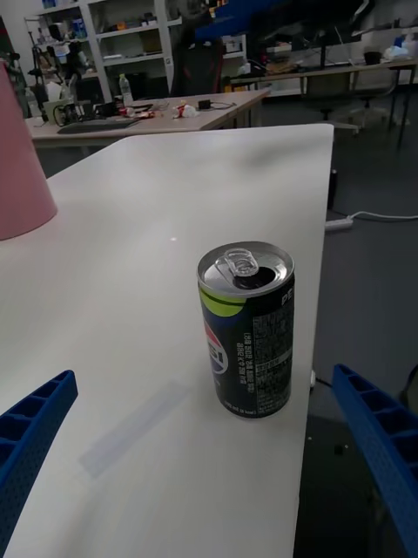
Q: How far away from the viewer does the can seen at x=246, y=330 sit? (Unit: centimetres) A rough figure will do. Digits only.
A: 18
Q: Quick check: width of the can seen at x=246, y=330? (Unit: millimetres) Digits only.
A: 50
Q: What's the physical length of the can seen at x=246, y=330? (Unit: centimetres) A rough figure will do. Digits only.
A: 11
